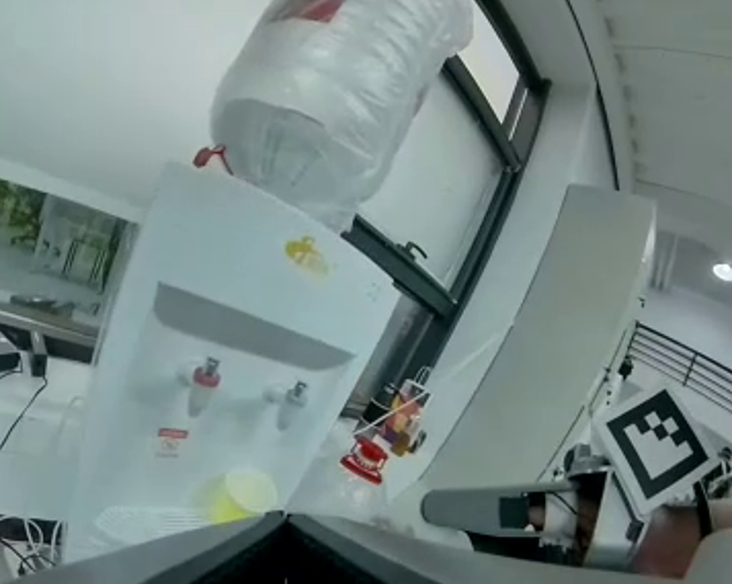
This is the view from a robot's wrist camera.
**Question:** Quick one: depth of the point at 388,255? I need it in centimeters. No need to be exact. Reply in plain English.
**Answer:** The point at 388,255 has a depth from the camera of 123 centimeters.

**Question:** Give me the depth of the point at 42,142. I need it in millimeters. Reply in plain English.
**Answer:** Relative to the camera, the point at 42,142 sits at a depth of 480 millimeters.

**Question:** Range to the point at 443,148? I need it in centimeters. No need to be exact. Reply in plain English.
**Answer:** The point at 443,148 appears at a camera distance of 136 centimeters.

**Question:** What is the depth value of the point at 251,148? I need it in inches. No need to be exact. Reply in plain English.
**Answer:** The estimated depth of the point at 251,148 from the camera is 13 inches.

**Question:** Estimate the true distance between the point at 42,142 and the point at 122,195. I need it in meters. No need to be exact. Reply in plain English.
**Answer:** A straight line from the point at 42,142 to the point at 122,195 would be 0.25 meters long.

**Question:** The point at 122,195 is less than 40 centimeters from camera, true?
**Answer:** no

